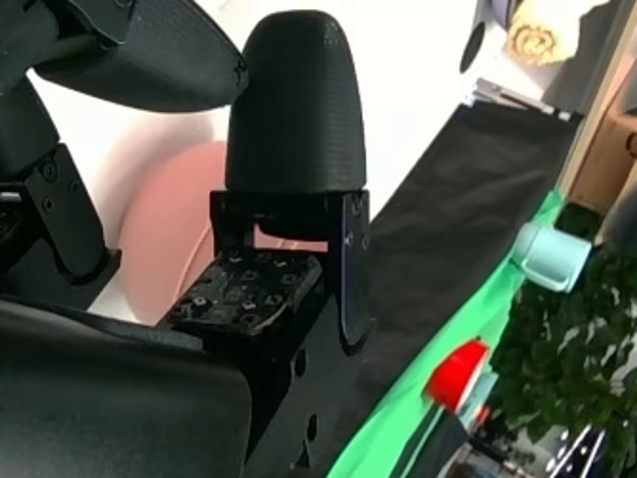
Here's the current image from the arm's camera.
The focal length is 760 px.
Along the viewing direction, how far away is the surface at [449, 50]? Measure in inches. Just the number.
28.9
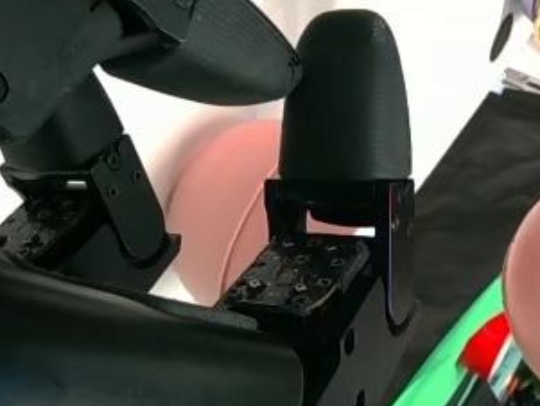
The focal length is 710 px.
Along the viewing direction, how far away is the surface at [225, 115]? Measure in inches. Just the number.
15.6
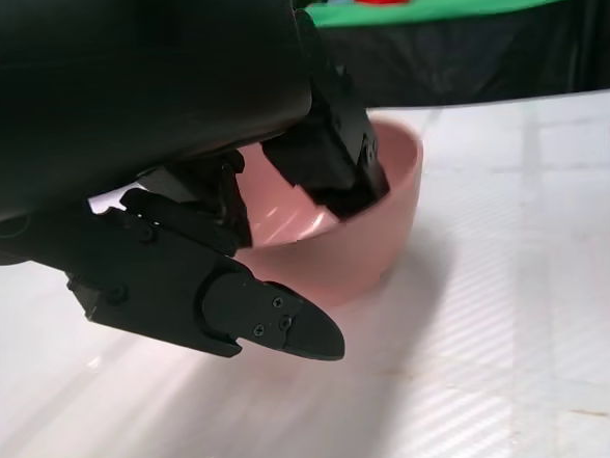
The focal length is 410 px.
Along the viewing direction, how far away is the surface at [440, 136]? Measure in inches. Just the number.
14.3
